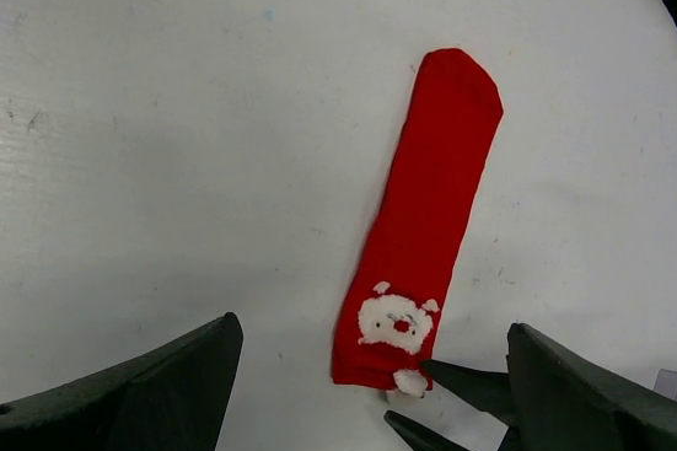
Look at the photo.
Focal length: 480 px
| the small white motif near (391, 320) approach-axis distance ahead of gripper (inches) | 3.9 |
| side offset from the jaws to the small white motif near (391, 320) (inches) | 0.2 right |
